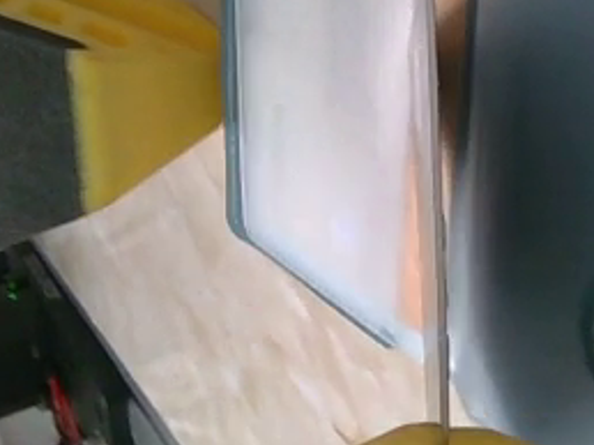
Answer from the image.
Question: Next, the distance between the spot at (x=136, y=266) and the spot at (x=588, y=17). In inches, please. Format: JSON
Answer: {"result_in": 9.9}

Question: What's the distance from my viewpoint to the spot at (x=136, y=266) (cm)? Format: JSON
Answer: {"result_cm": 33.6}

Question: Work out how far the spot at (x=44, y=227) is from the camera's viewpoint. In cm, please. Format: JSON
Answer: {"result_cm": 19.5}

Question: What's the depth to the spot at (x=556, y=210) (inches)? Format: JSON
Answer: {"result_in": 4.7}

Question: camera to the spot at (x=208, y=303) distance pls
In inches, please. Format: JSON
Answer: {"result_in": 11.0}

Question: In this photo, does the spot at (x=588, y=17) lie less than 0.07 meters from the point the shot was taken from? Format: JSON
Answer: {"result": false}

